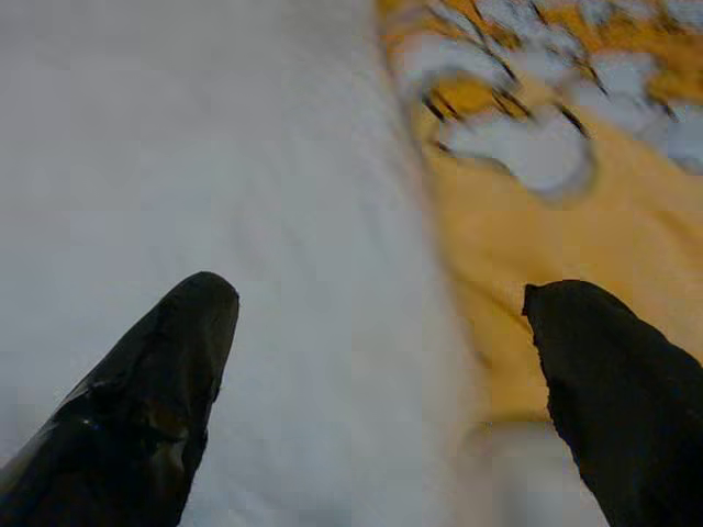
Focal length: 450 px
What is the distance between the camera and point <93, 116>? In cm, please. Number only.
42.8
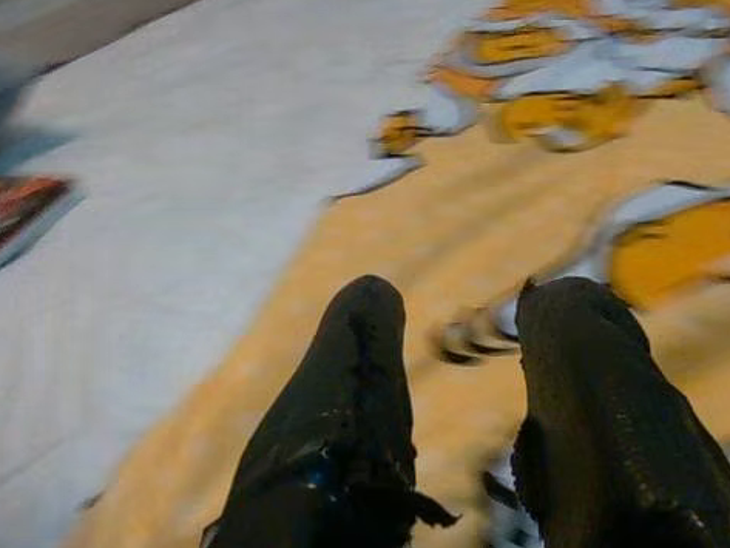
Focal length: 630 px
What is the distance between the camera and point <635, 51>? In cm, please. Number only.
57.3
